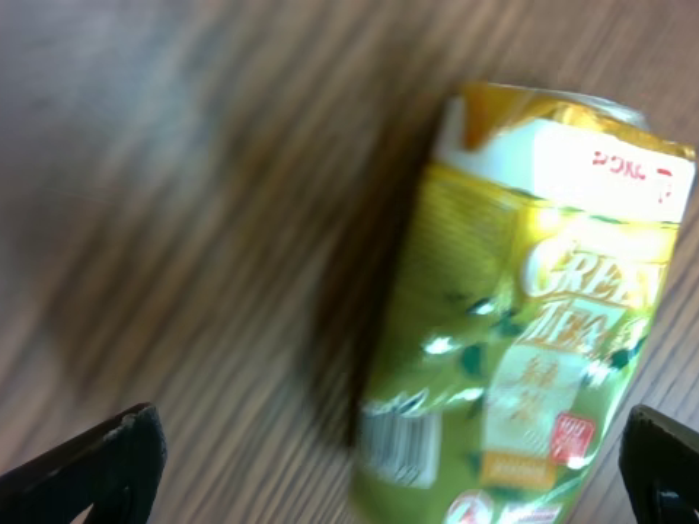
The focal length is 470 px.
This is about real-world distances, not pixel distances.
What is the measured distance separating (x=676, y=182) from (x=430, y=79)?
0.072m

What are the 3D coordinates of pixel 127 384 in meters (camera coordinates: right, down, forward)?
(-0.064, 0.036, 0.143)

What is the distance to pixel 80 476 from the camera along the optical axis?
0.247 ft

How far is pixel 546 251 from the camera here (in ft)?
0.334

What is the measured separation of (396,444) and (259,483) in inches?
2.43

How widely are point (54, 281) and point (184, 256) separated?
33 millimetres

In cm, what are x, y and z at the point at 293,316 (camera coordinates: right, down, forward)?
(-1.7, 1.7, 14.8)

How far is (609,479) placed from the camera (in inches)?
7.77

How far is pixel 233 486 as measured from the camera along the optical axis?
0.521 feet

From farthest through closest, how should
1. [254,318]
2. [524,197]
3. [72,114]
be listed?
[254,318] > [72,114] > [524,197]

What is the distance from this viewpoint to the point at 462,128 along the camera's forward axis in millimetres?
109

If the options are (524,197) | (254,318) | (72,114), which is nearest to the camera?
(524,197)

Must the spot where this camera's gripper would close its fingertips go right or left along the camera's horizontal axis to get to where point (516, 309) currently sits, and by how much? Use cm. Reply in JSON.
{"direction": "right", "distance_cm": 3.0}

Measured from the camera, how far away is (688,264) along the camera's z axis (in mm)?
177

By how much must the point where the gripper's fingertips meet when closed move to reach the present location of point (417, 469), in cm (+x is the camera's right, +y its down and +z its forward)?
(1.0, 2.0, 2.8)

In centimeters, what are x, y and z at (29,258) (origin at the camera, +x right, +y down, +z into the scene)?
(-8.2, -0.1, 12.9)

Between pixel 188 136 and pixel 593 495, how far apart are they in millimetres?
213

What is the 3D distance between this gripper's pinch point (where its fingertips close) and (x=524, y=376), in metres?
0.040

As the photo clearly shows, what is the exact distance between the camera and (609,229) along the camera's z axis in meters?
0.104

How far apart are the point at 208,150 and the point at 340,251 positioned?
0.047 m

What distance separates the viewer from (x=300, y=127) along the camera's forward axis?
0.441 feet

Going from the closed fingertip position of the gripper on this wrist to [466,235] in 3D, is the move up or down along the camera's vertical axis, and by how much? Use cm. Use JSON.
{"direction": "up", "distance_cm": 4.1}

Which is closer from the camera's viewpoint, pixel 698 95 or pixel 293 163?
pixel 293 163

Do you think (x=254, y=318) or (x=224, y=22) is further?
(x=254, y=318)

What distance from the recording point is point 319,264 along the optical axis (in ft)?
0.478

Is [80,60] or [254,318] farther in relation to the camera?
[254,318]
